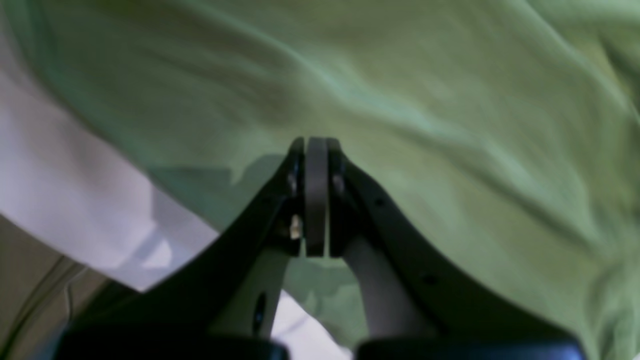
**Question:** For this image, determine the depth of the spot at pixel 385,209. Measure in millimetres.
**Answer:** 76 mm

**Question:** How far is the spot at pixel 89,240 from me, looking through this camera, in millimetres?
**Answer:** 161 mm

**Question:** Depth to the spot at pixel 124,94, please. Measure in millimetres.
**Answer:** 151 mm

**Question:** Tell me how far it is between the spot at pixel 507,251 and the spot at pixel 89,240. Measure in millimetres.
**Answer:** 283 mm

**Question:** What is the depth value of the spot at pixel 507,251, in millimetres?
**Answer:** 207 mm

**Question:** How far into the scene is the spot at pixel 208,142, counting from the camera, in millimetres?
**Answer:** 162 mm

